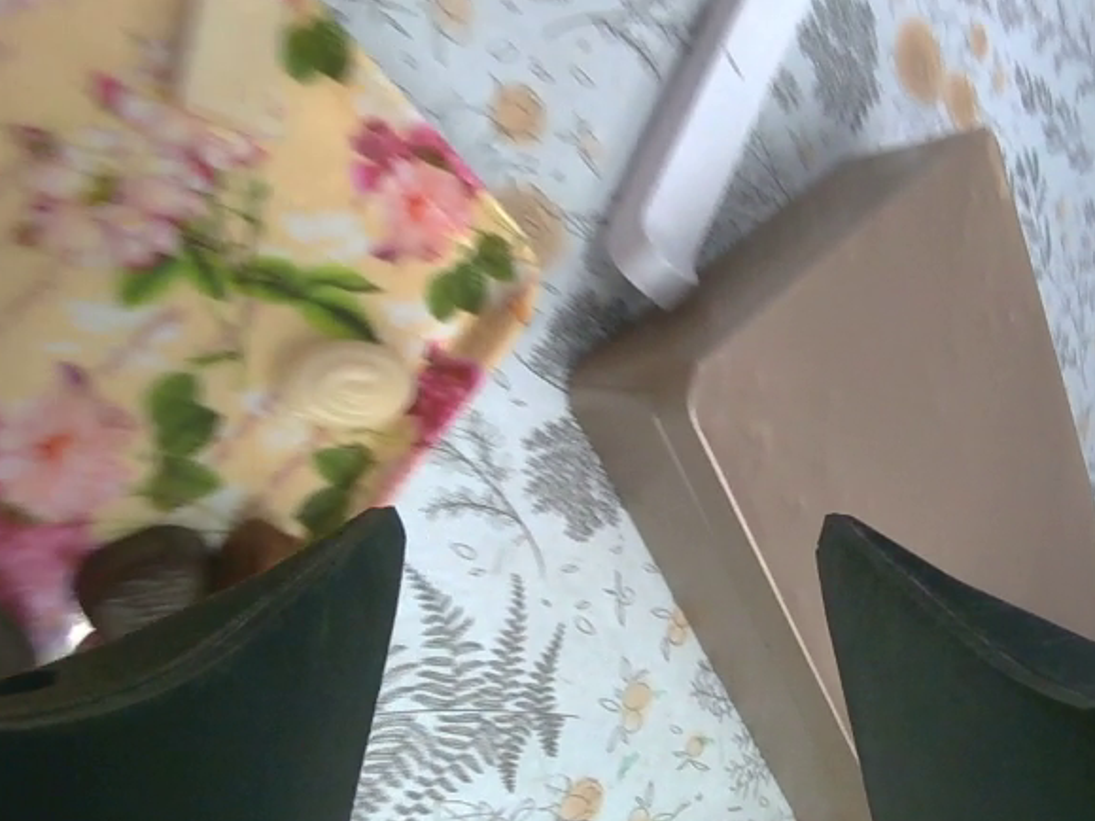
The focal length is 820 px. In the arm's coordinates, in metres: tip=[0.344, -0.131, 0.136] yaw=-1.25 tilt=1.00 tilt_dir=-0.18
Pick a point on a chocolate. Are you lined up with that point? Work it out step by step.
Chocolate: pixel (140, 577)
Where the gripper would land if it went straight down: (383, 476)
Error right in the image ≈ -0.064 m
Error up in the image ≈ -0.022 m
Image right, in the arm's axes = (cos(yaw), sin(yaw)) = (cos(-1.25), sin(-1.25)) = (0.315, -0.949)
Image up, in the arm's axes = (-sin(yaw), cos(yaw)) = (0.949, 0.315)
Move = error right * image right + error up * image up = -0.064 * (0.315, -0.949) + (-0.022) * (0.949, 0.315) = (-0.041, 0.054) m
Goal = tip + move = (0.344, -0.131) + (-0.041, 0.054) = (0.303, -0.077) m
Length of the move = sqrt((-0.041)^2 + 0.054^2) = 0.068 m
Lined up (within 0.02 m)? 0.068 >= 0.02, so no
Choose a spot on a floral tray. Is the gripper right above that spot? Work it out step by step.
Floral tray: pixel (89, 252)
Where the gripper would land if it went straight down: (383, 476)
Error right in the image ≈ -0.073 m
Error up in the image ≈ 0.060 m
Image right, in the arm's axes = (cos(yaw), sin(yaw)) = (cos(-1.25), sin(-1.25)) = (0.315, -0.949)
Image up, in the arm's axes = (-sin(yaw), cos(yaw)) = (0.949, 0.315)
Move = error right * image right + error up * image up = -0.073 * (0.315, -0.949) + 0.060 * (0.949, 0.315) = (0.034, 0.088) m
Goal = tip + move = (0.344, -0.131) + (0.034, 0.088) = (0.378, -0.043) m
Length of the move = sqrt(0.034^2 + 0.088^2) = 0.094 m
Lined up (within 0.02 m)? 0.094 >= 0.02, so no
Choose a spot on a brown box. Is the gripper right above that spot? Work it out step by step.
Brown box: pixel (842, 388)
Where the gripper would land if it went straight down: (383, 476)
Error right in the image ≈ 0.139 m
Error up in the image ≈ 0.026 m
Image right, in the arm's axes = (cos(yaw), sin(yaw)) = (cos(-1.25), sin(-1.25)) = (0.315, -0.949)
Image up, in the arm's axes = (-sin(yaw), cos(yaw)) = (0.949, 0.315)
Move = error right * image right + error up * image up = 0.139 * (0.315, -0.949) + 0.026 * (0.949, 0.315) = (0.068, -0.124) m
Goal = tip + move = (0.344, -0.131) + (0.068, -0.124) = (0.412, -0.255) m
Length of the move = sqrt(0.068^2 + (-0.124)^2) = 0.141 m
Lined up (within 0.02 m)? 0.141 >= 0.02, so no
